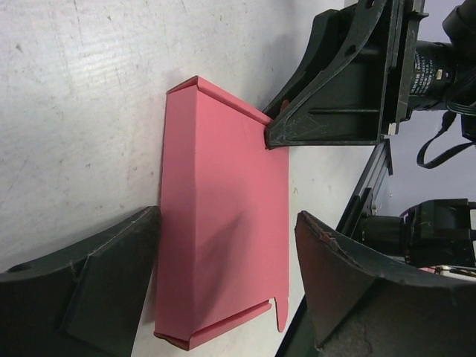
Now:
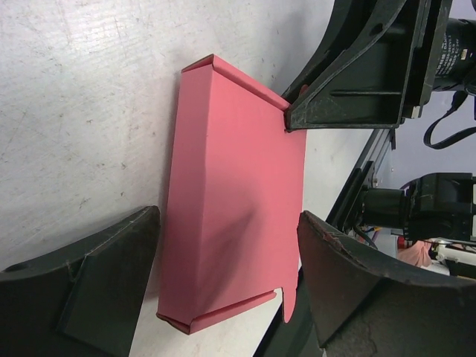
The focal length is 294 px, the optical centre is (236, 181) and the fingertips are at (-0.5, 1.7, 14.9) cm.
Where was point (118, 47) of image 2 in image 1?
[118, 92]
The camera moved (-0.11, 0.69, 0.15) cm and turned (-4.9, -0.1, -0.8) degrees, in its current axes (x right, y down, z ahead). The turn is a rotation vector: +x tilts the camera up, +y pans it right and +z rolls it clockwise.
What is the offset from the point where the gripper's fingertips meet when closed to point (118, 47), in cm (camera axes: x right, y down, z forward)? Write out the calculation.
Match in image 1: (118, 92)
Lens distortion: small, but the parallax is too slight for a reliable depth
Estimated depth: about 13.3 cm
Right of the camera: about -5.4 cm
Down from the camera: about -6.2 cm
Offset = (right, down, depth) - fingertips = (-5.4, -6.2, 13.3) - (-0.5, 1.7, 14.9) = (-4.9, -7.9, -1.6) cm
Would closing now pinch that exact spot? no
